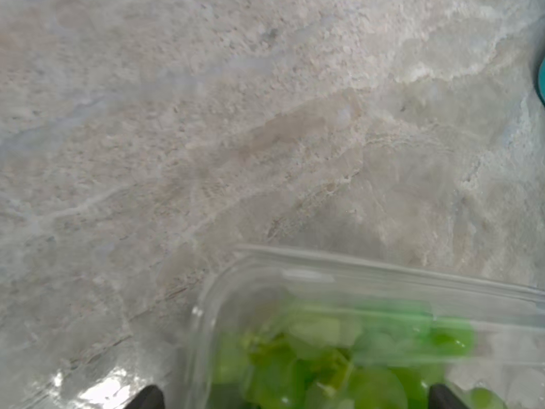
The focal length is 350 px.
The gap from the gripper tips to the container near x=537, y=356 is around 0.231 m.
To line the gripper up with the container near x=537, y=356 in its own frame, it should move 0.169 m to the right and 0.113 m down.
